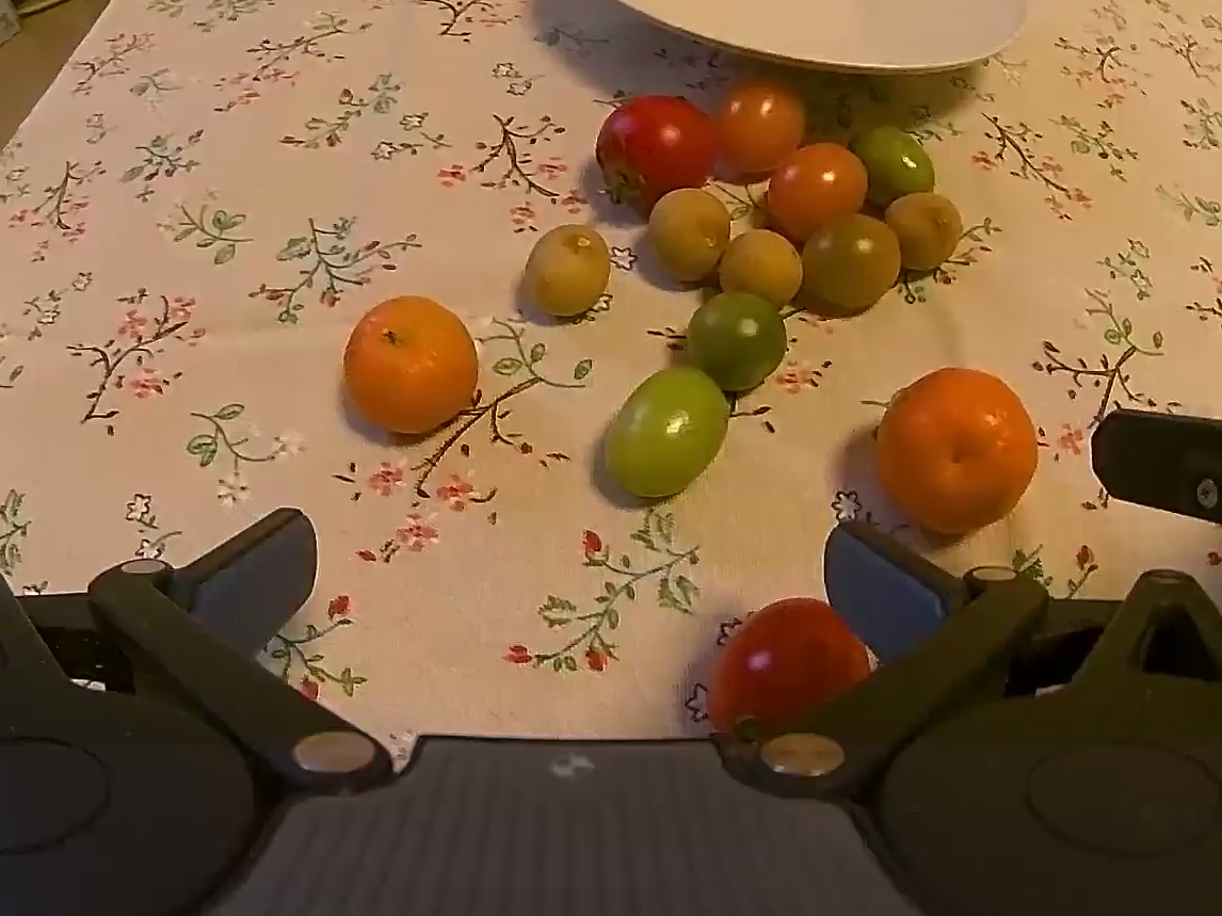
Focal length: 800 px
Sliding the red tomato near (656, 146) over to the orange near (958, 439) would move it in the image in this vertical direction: down.
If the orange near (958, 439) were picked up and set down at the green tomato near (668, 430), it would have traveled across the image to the left.
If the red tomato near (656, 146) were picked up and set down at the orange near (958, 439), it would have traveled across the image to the right.
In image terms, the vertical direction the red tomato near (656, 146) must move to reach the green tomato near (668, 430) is down.
